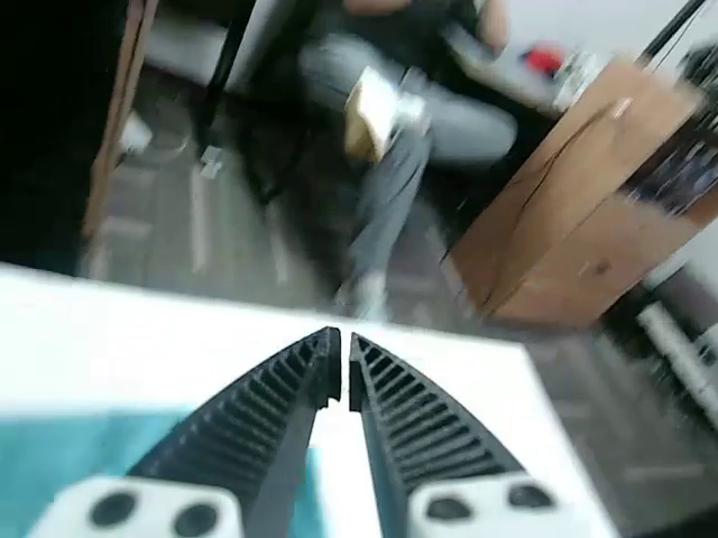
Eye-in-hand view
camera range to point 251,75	180.0 centimeters.
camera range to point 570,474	39.1 centimeters.
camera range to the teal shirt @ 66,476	23.5 centimeters.
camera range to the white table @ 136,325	30.9 centimeters.
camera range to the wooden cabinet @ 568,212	144.8 centimeters.
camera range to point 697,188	150.8 centimeters.
